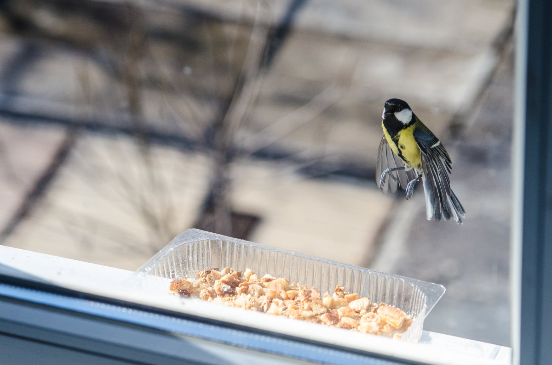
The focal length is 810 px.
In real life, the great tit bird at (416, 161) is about 12.8 cm long.
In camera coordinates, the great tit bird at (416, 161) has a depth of 75.2 cm.
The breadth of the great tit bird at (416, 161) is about 7.1 cm.
